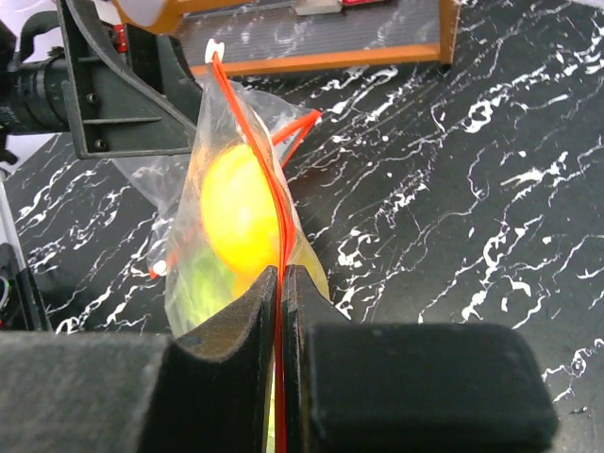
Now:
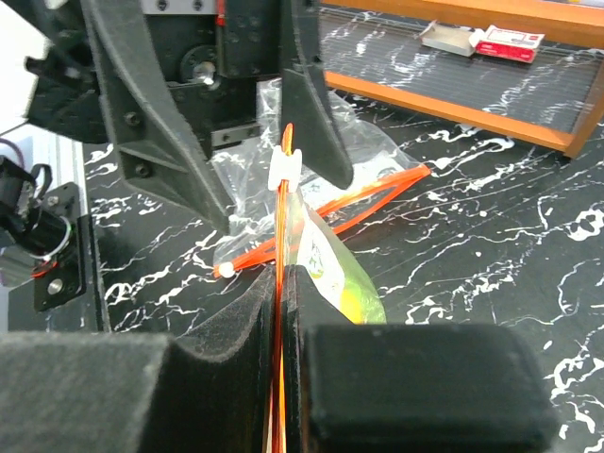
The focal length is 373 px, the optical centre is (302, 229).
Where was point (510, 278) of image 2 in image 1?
[423, 186]
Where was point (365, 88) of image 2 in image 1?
[255, 66]
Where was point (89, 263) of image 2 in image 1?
[35, 312]
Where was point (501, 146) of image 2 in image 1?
[387, 76]
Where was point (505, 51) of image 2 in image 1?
out of view
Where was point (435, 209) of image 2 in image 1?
[341, 150]
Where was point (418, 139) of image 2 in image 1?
[313, 95]
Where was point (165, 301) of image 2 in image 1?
[113, 320]
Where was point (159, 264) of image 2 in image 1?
[100, 288]
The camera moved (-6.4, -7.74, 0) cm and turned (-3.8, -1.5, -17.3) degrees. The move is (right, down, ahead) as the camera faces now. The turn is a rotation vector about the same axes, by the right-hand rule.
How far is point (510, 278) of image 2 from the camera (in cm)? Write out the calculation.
In image 1: (423, 186)
Lens distortion: small
Without the rotation = (423, 186) rotated by (3.8, 1.5, 17.3) degrees = (446, 201)
Shift in y = 201 - 278 = -77 px
Pixels from centre = 201 - 229 = -28 px
Depth = (focal length * move down - pixels from centre * move ahead) / shift = (373 * (-7.74) - (-28) * 0) / (-77) = (-2887.02 - 0) / (-77) = -2887.02 / (-77) = 37.5 cm
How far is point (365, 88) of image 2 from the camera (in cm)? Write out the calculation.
In image 1: (255, 66)
Lens distortion: small
Without the rotation = (255, 66) rotated by (3.8, 1.5, 17.3) degrees = (319, 31)
Shift in y = 31 - 88 = -57 px
Pixels from centre = 31 - 229 = -198 px
Depth = (focal length * move down - pixels from centre * move ahead) / shift = (373 * (-7.74) - (-198) * 0) / (-57) = (-2887.02 - 0) / (-57) = -2887.02 / (-57) = 50.6 cm
